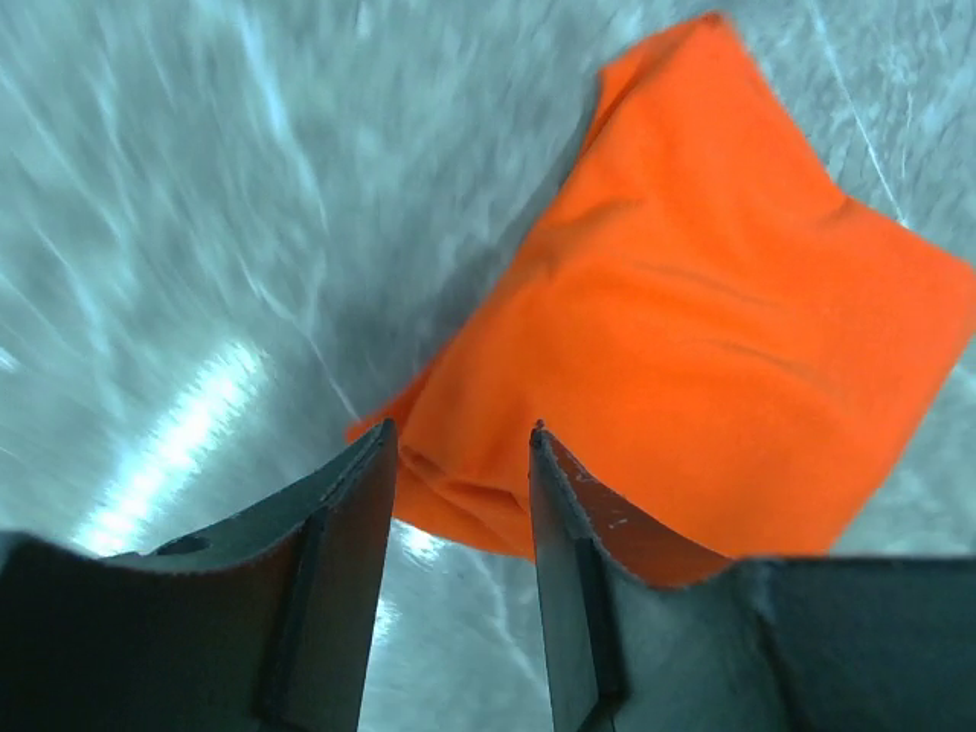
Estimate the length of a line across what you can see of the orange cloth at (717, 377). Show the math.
Real size ~ 18.3 cm
Edges: (525, 242), (876, 489)
Size in the image = sqrt((876 - 525)**2 + (489 - 242)**2) = 429 px
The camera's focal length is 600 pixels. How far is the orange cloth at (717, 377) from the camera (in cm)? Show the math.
Distance from the camera = focal length * real size / size in the image = 600 * 18.3 / 429 = 25.6 cm
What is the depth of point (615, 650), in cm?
5.3
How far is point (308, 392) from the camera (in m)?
0.227
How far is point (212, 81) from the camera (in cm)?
21.5
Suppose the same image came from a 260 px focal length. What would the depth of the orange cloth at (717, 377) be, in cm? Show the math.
Distance from the camera = focal length * real size / size in the image = 260 * 18.3 / 429 = 11.1 cm
